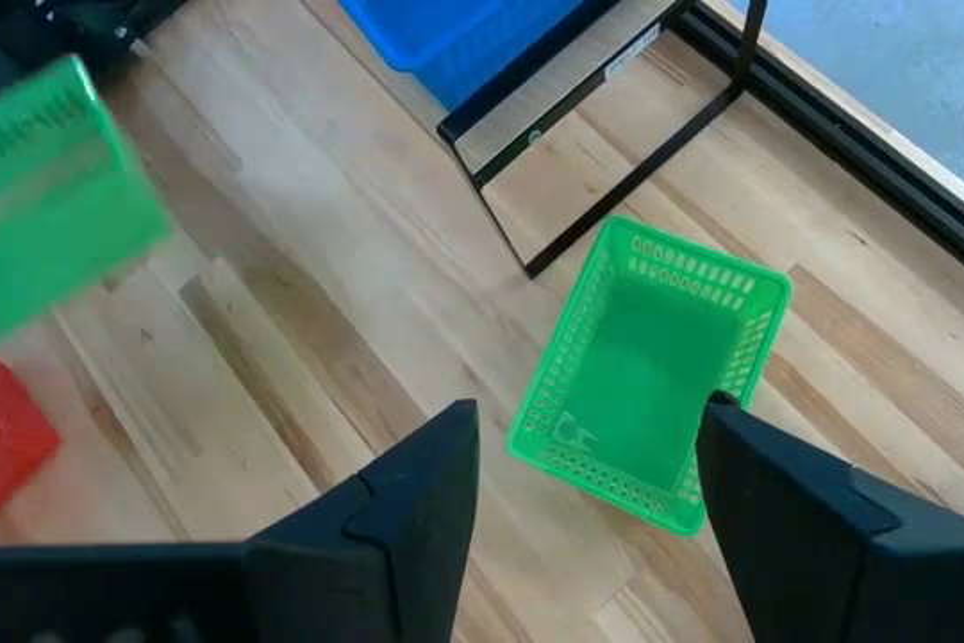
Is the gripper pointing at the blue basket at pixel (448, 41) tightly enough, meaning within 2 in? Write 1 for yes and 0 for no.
0
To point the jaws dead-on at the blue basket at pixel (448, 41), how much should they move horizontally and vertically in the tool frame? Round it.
left 2 in, up 3 in
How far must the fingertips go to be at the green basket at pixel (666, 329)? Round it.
11 in
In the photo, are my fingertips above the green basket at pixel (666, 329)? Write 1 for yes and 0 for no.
0
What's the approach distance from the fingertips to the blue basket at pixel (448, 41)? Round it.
5 in
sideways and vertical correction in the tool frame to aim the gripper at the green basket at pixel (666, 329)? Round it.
right 3 in, down 3 in
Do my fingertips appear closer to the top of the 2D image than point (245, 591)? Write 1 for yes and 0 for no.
1
